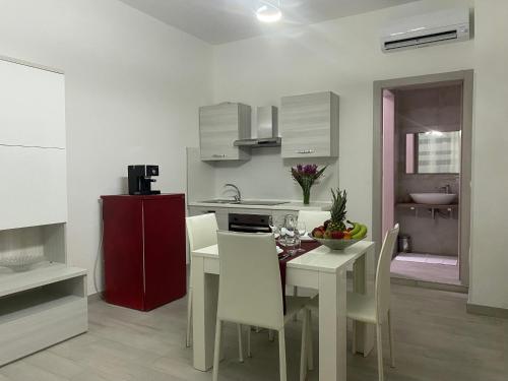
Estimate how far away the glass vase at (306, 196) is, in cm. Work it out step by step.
Endpoints: (306, 186), (306, 205)
Real size: about 22.0 cm
Size in the image = 205 - 186 = 19 px
Focal length: about 390 px
Depth = focal length * real size / size in the image = 390 * 22.0 / 19 = 451.6 cm
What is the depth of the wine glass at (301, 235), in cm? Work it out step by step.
Endpoints: (301, 220), (301, 251)
Real size: about 23.0 cm
Size in the image = 251 - 220 = 31 px
Depth = focal length * real size / size in the image = 390 * 23.0 / 31 = 289.4 cm
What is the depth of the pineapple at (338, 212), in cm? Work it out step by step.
Endpoints: (339, 188), (336, 230)
Real size: about 26.3 cm
Size in the image = sqrt((339 - 336)^2 + (230 - 188)^2) = 42 px
Depth = focal length * real size / size in the image = 390 * 26.3 / 42 = 244.2 cm
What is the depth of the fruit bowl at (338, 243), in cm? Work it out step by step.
Endpoints: (313, 238), (363, 239)
Real size: about 30.2 cm
Size in the image = sqrt((363 - 313)^2 + (239 - 238)^2) = 50 px
Depth = focal length * real size / size in the image = 390 * 30.2 / 50 = 235.6 cm
